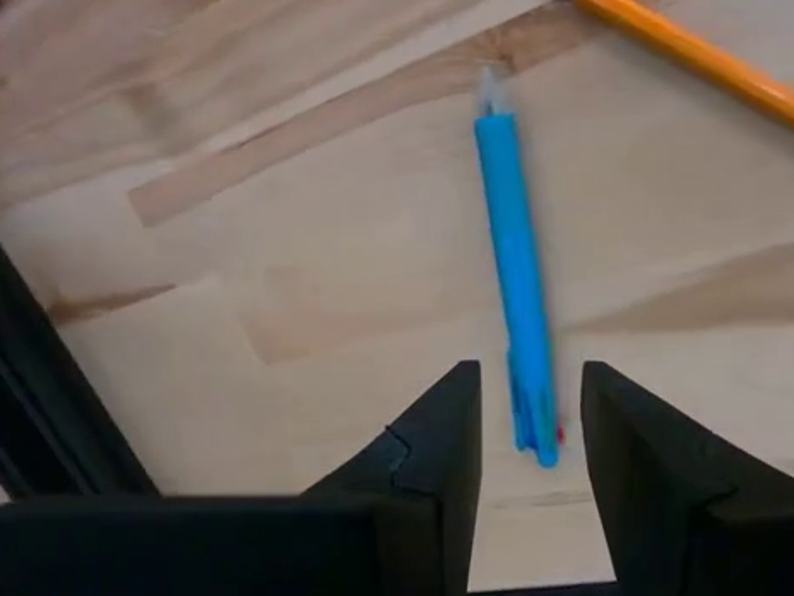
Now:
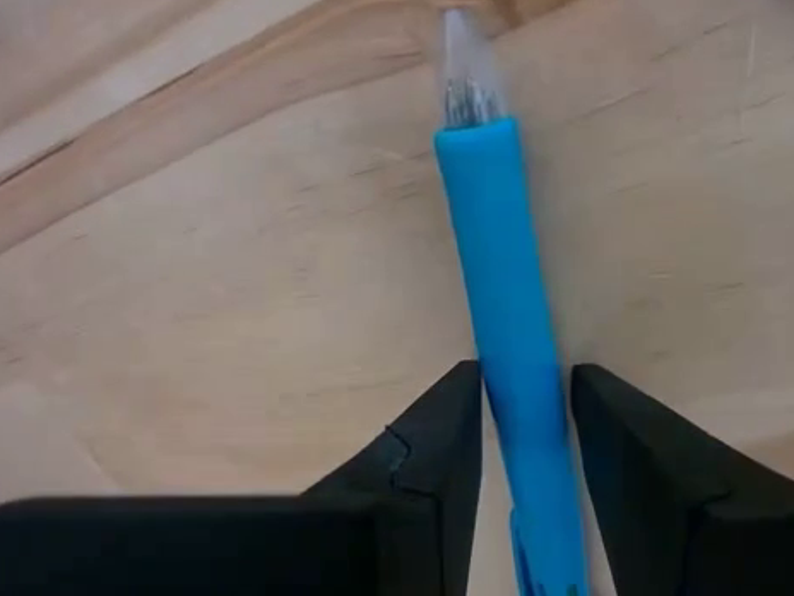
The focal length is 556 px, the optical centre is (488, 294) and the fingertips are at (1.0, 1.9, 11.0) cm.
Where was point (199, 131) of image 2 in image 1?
[353, 119]
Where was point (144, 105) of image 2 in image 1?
[326, 105]
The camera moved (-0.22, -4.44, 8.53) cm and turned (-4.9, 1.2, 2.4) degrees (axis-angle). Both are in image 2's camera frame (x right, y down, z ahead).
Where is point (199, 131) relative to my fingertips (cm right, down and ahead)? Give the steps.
Match in image 1: (353, 119)
Lens distortion: small
Without the rotation = (353, 119) rotated by (4.9, -1.2, -2.4) degrees = (328, 70)
Parallax in x = 328 - 199 = 129 px
Pixels from centre = 328 - 488 = -160 px
Depth = (focal length * move right - pixels from centre * move ahead) / parallax = (556 * (-0.22) - (-160) * 8.53) / 129 = (-122.32 - (-1364.8)) / 129 = 1242.48 / 129 = 9.6 cm
Right of the camera = (x - centre x) * depth / focal length = (199 - 488) * 9.6 / 556 = -5.0 cm
Down from the camera = (y - centre y) * depth / focal length = (131 - 294) * 9.6 / 556 = -2.8 cm
From the fingertips = (right, down, depth) - fingertips = (-5.0, -2.8, 9.6) - (1.0, 1.9, 11.0) = (-6.0, -4.7, -1.4) cm
If I closed now, would that point be between the fingertips? no
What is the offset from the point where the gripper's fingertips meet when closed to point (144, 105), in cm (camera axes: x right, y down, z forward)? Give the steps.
Match in image 1: (326, 105)
Lens distortion: small
Without the rotation = (326, 105) rotated by (4.9, -1.2, -2.4) degrees = (299, 56)
Parallax in x = 299 - 144 = 155 px
Pixels from centre = 299 - 488 = -189 px
Depth = (focal length * move right - pixels from centre * move ahead) / parallax = (556 * (-0.22) - (-189) * 8.53) / 155 = (-122.32 - (-1612.17)) / 155 = 1489.85 / 155 = 9.6 cm
Right of the camera = (x - centre x) * depth / focal length = (144 - 488) * 9.6 / 556 = -5.9 cm
Down from the camera = (y - centre y) * depth / focal length = (105 - 294) * 9.6 / 556 = -3.3 cm
From the fingertips = (right, down, depth) - fingertips = (-5.9, -3.3, 9.6) - (1.0, 1.9, 11.0) = (-6.9, -5.2, -1.4) cm
If I closed now, would that point be between the fingertips? no
